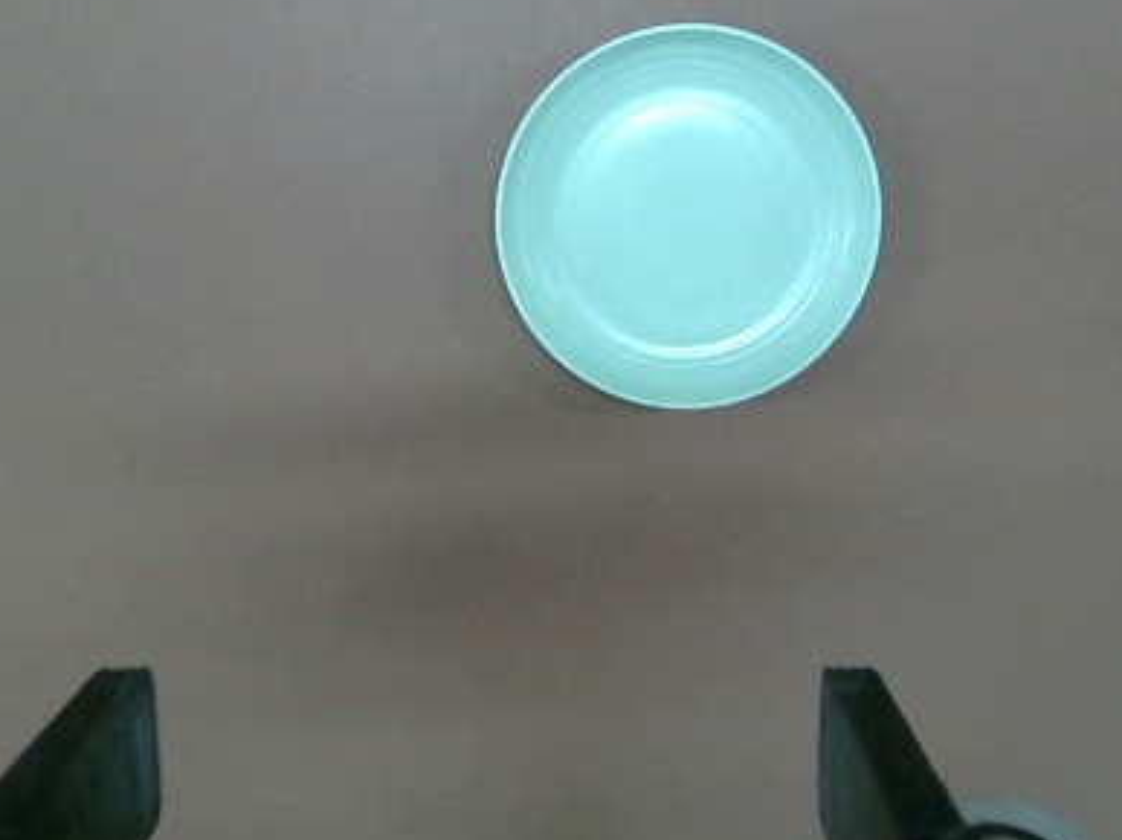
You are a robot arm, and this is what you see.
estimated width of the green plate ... 19.9 cm
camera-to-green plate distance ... 59.5 cm
